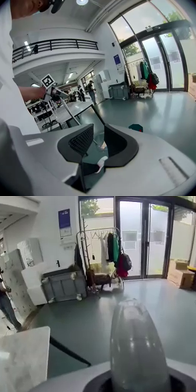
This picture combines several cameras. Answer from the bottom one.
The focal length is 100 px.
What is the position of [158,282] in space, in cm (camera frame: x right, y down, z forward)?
(175.7, -41.3, 260.7)

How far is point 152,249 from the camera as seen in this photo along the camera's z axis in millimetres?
2506

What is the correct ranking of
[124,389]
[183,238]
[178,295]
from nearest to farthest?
[124,389] → [178,295] → [183,238]

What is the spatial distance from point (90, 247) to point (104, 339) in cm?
213.3

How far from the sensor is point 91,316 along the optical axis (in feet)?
5.989

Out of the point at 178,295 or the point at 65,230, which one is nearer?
the point at 178,295

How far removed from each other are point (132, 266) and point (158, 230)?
1291 mm

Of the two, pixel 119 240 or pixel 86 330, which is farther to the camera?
pixel 119 240

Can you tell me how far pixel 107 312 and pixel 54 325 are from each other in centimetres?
99.5

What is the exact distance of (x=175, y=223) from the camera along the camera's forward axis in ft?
6.646

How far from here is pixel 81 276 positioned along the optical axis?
241.3cm

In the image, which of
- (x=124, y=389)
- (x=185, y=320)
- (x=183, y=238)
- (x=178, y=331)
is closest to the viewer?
(x=124, y=389)

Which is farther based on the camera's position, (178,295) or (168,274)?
(168,274)

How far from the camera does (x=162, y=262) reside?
8.514ft

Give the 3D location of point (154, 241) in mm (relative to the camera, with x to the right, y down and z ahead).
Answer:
(1483, -1579, 2396)

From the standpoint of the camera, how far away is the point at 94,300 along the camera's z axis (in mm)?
2311

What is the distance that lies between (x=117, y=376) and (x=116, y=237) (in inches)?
99.67

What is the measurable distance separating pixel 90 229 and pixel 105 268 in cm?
106.5

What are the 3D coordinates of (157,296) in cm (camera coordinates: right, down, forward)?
(129.6, 2.8, 192.5)

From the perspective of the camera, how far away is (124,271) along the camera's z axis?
247.9 cm

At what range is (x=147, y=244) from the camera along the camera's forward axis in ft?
8.086

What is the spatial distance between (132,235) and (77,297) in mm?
2146

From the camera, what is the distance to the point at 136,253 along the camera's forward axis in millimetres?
2640
